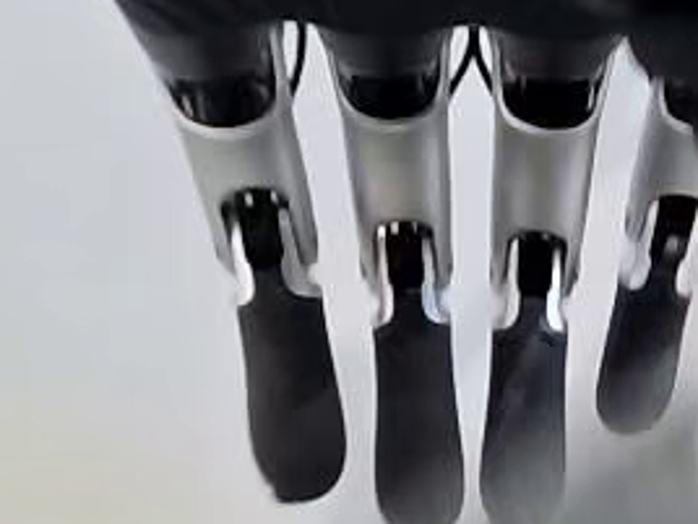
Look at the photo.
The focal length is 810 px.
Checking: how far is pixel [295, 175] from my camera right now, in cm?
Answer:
13.2 cm
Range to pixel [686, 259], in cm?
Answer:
15.1 cm
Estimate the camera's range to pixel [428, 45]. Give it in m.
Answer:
0.120 m
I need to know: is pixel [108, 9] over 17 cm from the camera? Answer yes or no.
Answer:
Yes
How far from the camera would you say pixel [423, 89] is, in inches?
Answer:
5.2 in
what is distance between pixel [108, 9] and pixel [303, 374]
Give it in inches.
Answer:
11.3 in
